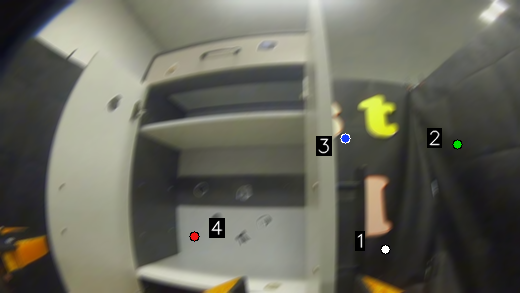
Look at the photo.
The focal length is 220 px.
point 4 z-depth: 34.4 cm
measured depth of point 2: 30.2 cm
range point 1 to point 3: 31.3 cm
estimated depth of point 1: 38.4 cm
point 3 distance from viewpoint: 49.0 cm
